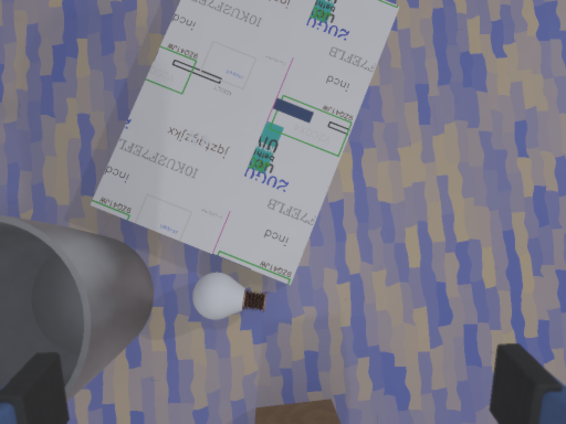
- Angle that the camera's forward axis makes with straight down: 5 degrees
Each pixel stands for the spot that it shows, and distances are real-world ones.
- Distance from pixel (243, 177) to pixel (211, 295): 3.1 inches
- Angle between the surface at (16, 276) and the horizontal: 86 degrees
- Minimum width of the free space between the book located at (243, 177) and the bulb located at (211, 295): 0.3 inches
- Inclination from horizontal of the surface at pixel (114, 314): 88 degrees
